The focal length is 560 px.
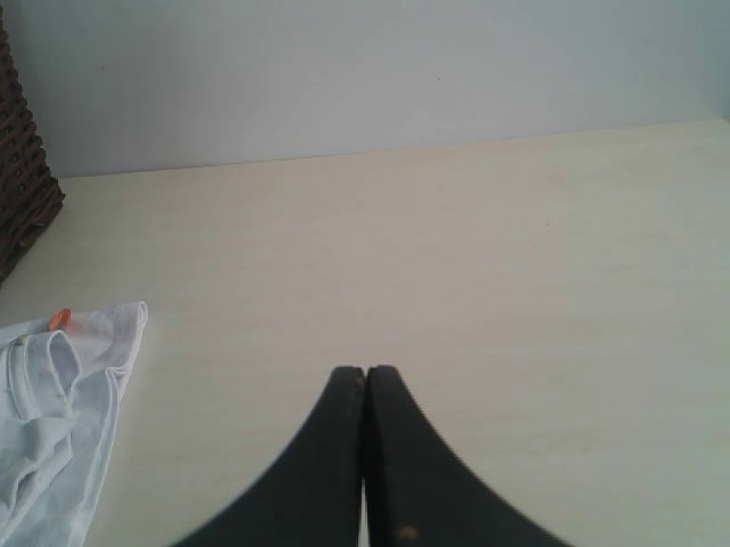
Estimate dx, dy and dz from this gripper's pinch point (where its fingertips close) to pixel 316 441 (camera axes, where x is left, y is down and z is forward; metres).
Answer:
(0.007, -0.003, -0.035)

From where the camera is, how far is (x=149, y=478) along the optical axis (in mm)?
317

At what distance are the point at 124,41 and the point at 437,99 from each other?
0.333 metres

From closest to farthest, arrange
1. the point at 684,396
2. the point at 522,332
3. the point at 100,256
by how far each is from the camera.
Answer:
the point at 684,396
the point at 522,332
the point at 100,256

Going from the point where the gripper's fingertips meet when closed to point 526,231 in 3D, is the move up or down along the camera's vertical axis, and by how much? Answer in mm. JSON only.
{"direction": "up", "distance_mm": 49}

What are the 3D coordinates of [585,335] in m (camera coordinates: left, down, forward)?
(-0.151, 0.057, 0.383)

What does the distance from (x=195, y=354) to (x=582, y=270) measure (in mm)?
299

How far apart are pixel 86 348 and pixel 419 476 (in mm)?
390

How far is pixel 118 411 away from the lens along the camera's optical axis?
355 mm

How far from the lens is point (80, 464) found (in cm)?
32.5

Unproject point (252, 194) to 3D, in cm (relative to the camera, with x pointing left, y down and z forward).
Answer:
(11.8, -6.1, 59.9)

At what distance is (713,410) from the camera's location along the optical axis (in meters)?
0.325

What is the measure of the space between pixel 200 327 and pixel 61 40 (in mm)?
364

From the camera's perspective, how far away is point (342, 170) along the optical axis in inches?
24.76

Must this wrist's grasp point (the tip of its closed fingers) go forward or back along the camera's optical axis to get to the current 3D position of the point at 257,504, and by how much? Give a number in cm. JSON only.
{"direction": "back", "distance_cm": 5.2}

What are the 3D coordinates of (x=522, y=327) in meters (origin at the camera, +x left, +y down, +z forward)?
(-0.112, 0.053, 0.395)

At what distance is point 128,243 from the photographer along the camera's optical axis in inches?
21.01

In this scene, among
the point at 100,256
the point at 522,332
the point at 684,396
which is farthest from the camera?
the point at 100,256

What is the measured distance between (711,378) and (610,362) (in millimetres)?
56

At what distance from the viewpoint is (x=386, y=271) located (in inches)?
18.25

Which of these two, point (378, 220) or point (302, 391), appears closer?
point (302, 391)

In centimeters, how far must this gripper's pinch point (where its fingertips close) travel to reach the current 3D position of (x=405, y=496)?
4.9

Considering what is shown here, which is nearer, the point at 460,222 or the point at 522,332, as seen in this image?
the point at 522,332

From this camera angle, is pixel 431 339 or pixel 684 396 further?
pixel 431 339

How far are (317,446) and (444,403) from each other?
274 mm

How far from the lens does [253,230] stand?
0.534m

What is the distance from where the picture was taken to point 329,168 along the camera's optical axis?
2.091 feet
